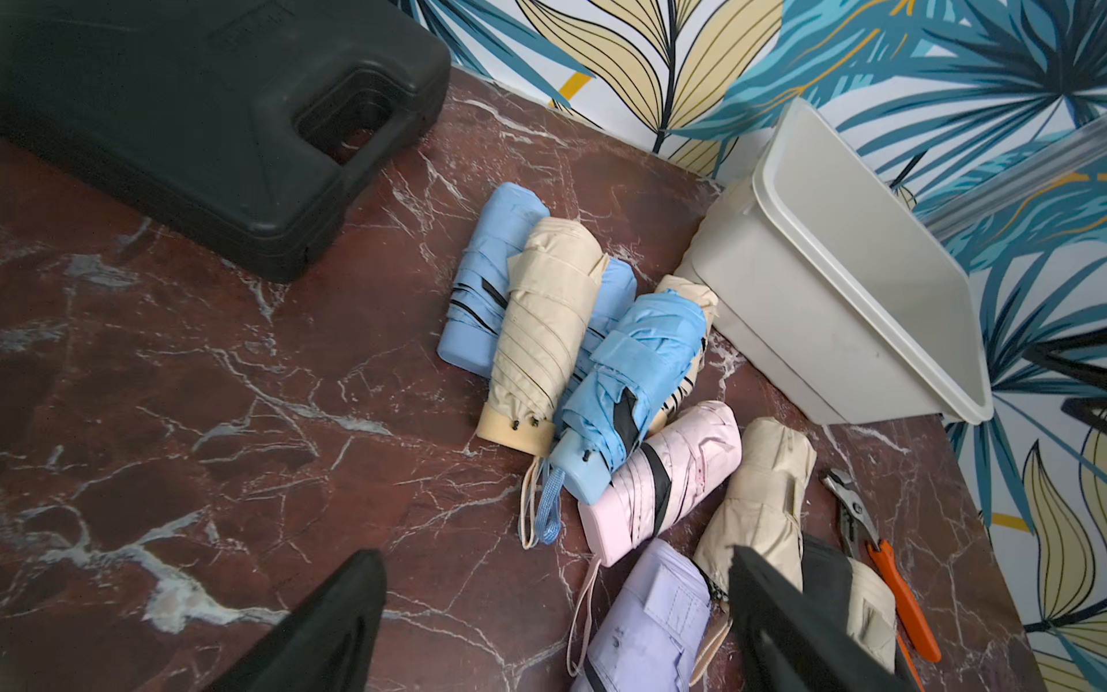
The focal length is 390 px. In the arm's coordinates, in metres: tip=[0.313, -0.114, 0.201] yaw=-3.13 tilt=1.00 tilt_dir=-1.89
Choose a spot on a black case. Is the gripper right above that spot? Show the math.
Black case: at (190, 104)
Going straight down, the gripper lands at: (416, 552)
Error right in the picture: about -0.168 m
Error up in the picture: about 0.216 m
Picture right, in the arm's axes = (cos(yaw), sin(yaw)) = (cos(-3.13), sin(-3.13)) = (-1.000, -0.012)
Picture up, in the arm's axes = (-sin(yaw), cos(yaw)) = (0.012, -1.000)
Move = error right * picture right + error up * picture up = -0.168 * (-1.000, -0.012) + 0.216 * (0.012, -1.000) = (0.171, -0.214) m
New position = tip + move = (0.313, -0.114) + (0.171, -0.214) = (0.484, -0.328) m
Length of the move = sqrt(0.171^2 + (-0.214)^2) = 0.274 m
Lined up (within 0.02 m)? 0.274 >= 0.02, so no
